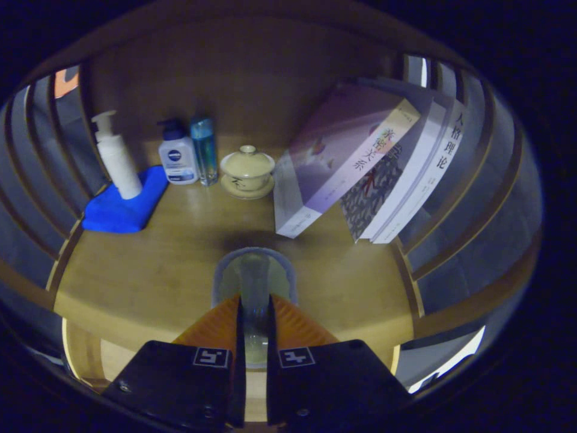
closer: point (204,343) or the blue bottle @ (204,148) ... Point (204,343).
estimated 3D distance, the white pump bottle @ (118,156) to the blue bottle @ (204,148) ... 14.0 centimeters.
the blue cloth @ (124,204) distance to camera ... 22.3 centimeters.
